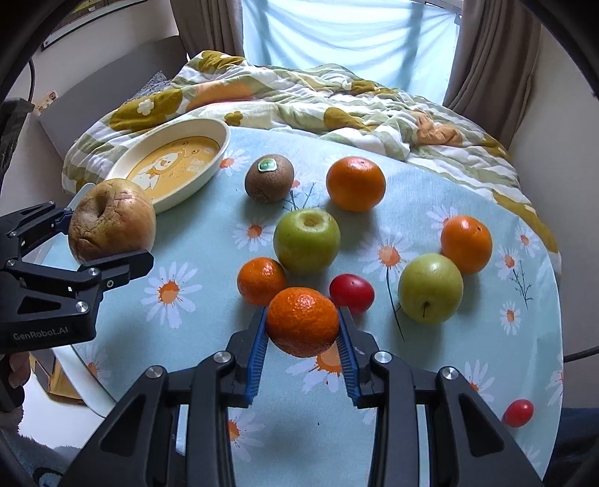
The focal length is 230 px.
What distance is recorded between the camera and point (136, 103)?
0.606 metres

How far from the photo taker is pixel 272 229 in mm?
218

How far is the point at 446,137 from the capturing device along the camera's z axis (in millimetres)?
615

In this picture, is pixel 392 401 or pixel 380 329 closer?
pixel 392 401

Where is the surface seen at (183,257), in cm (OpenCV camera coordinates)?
(-11.4, 0.1, 20.5)

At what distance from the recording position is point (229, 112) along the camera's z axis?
2.093ft

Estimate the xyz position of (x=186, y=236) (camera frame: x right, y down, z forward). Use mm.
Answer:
(-118, -21, 218)

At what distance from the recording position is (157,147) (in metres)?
0.295

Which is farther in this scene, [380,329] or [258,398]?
[380,329]

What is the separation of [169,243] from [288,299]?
17.4 centimetres

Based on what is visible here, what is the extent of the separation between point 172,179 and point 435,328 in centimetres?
34.0

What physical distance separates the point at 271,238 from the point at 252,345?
138 millimetres

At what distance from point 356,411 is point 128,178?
1.327 feet

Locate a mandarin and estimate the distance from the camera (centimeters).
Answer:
(302, 321), 9.6 centimeters

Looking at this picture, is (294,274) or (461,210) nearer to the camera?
(294,274)

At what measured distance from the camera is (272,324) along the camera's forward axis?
0.105 metres

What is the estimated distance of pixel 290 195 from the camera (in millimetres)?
241

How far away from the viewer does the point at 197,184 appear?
222mm
